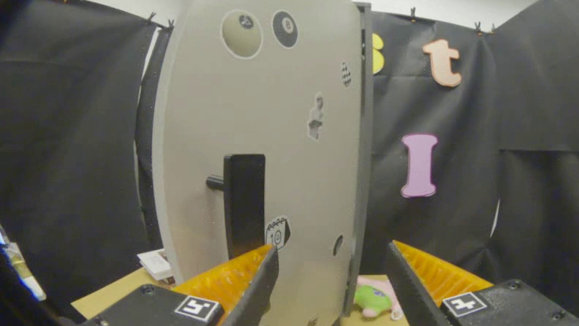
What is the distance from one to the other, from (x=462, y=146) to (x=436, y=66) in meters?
0.411

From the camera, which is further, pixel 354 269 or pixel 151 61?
pixel 151 61

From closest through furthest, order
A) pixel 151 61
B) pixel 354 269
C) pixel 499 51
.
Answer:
pixel 354 269 → pixel 499 51 → pixel 151 61

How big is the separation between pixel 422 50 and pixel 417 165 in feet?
1.910

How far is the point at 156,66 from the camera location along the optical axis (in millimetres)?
1018

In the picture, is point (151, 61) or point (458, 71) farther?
point (151, 61)

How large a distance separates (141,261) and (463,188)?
4.359 feet

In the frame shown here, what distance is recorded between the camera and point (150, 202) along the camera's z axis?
106.4 cm

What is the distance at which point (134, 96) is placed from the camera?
0.984 m

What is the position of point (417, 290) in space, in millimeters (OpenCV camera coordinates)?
(59, 74, 86)

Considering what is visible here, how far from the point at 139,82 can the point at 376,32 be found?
1.213 metres

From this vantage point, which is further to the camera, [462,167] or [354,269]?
[462,167]

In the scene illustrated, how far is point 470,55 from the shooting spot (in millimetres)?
712

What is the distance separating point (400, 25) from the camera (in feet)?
2.631

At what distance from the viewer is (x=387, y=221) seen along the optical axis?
2.938 ft

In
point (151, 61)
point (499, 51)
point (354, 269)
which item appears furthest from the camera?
point (151, 61)

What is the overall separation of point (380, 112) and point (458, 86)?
1.276 feet

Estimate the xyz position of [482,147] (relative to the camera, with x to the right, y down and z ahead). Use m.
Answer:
(0.808, -0.067, 0.744)

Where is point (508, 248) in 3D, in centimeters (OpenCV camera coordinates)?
(90.0, 44.6, 59.3)

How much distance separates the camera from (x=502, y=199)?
69.1 centimetres

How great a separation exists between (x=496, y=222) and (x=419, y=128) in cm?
63.5

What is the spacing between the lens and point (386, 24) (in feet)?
2.673

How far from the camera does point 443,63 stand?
763 mm
